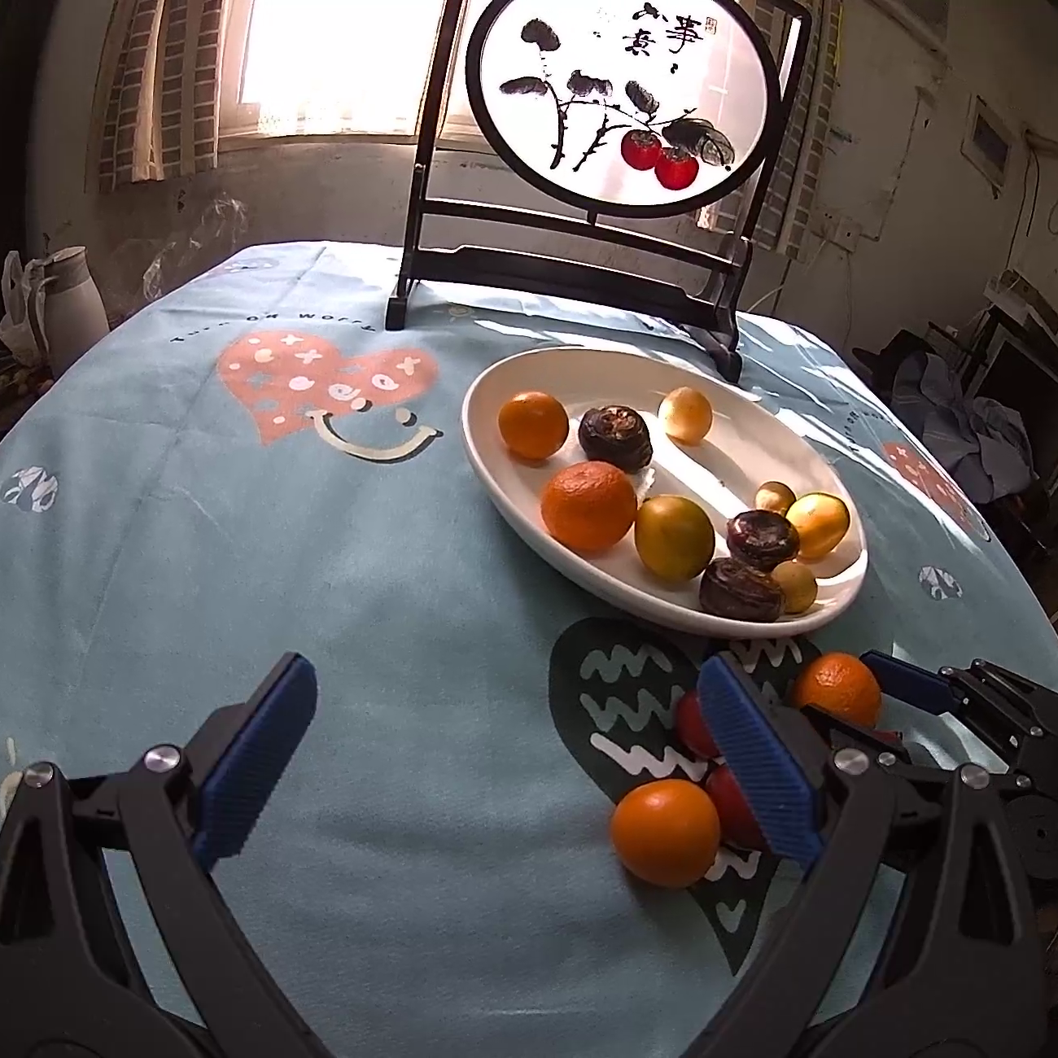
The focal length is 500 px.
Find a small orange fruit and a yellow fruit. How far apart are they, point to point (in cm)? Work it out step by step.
Small orange fruit: at (588, 501), depth ~ 21.8 cm
Yellow fruit: at (675, 531), depth ~ 21.4 cm
Gap across the image ~ 4.1 cm
Depth gap = 21.8 - 21.4 = 0.4 cm
Total distance = sqrt(gap across the image**2 + depth gap**2) = sqrt(4.1**2 + 0.4**2) = 4.1 cm
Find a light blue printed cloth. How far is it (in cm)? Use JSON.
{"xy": [250, 479], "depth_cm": 23.3}
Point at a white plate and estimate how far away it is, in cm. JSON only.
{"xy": [747, 449], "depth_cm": 34.5}
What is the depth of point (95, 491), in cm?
19.8
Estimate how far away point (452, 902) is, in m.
0.12
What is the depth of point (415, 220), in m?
0.40
